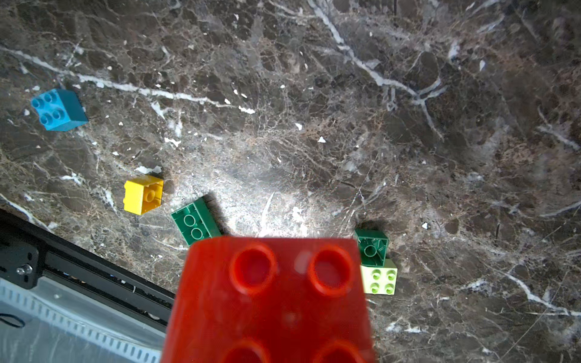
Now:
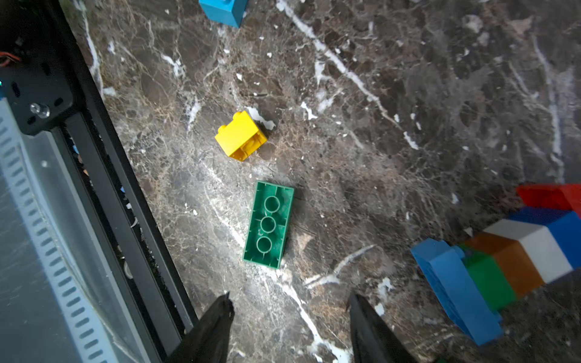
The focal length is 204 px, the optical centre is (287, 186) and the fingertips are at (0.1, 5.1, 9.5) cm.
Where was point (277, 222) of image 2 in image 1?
[200, 228]
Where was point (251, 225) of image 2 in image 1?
[188, 241]
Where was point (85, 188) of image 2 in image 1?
[91, 291]
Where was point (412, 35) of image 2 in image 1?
[194, 34]
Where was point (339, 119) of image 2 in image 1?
[194, 131]
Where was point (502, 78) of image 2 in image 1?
[272, 16]
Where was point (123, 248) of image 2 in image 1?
[140, 306]
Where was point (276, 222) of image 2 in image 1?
[200, 228]
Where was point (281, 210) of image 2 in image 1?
[198, 218]
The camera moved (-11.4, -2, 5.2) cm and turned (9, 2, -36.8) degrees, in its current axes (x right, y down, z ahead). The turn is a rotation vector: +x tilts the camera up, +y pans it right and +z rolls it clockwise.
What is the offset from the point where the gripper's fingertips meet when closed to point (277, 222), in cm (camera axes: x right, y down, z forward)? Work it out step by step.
Match in image 1: (200, 228)
Lens distortion: small
Corrected for the turn = (200, 228) rotated by (-9, -2, 36.8) degrees = (172, 195)
Disparity in x = 172 - 277 = -105 px
Pixels from centre = 172 - 287 = -115 px
Depth = (focal length * move right - pixels from centre * move ahead) / disparity = (204 * (-11.4) - (-115) * 5.2) / (-105) = (-2325.6 - (-598)) / (-105) = -1727.6 / (-105) = 16.5 cm
Right of the camera ≈ -0.8 cm
Down from the camera ≈ 2.7 cm
From the fingertips = (right, down, depth) - fingertips = (-0.8, 2.7, 16.5) - (0.1, 5.1, 9.5) = (-0.9, -2.4, 7.0) cm
Between the fingers? no
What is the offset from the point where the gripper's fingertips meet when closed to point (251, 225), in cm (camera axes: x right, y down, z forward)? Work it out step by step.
Match in image 1: (188, 241)
Lens distortion: small
Corrected for the turn = (188, 241) rotated by (-9, -2, 36.8) degrees = (152, 198)
Disparity in x = 152 - 251 = -99 px
Pixels from centre = 152 - 287 = -135 px
Depth = (focal length * move right - pixels from centre * move ahead) / disparity = (204 * (-11.4) - (-135) * 5.2) / (-99) = (-2325.6 - (-702)) / (-99) = -1623.6 / (-99) = 16.4 cm
Right of the camera ≈ -2.9 cm
Down from the camera ≈ 2.9 cm
From the fingertips = (right, down, depth) - fingertips = (-2.9, 2.9, 16.4) - (0.1, 5.1, 9.5) = (-3.0, -2.2, 6.9) cm
Between the fingers? no
